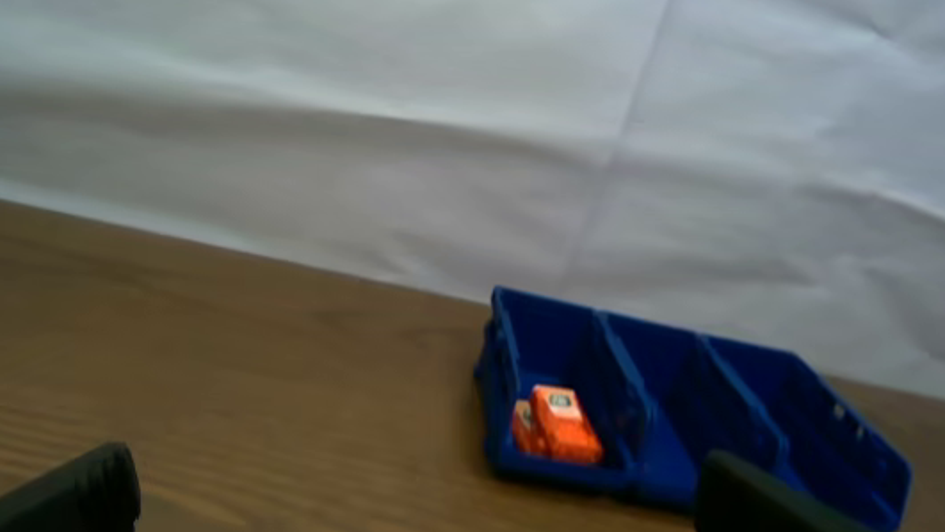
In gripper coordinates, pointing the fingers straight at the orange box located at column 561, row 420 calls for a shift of 9.7 cm right and 20.7 cm down.
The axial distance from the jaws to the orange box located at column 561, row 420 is 25.9 cm.
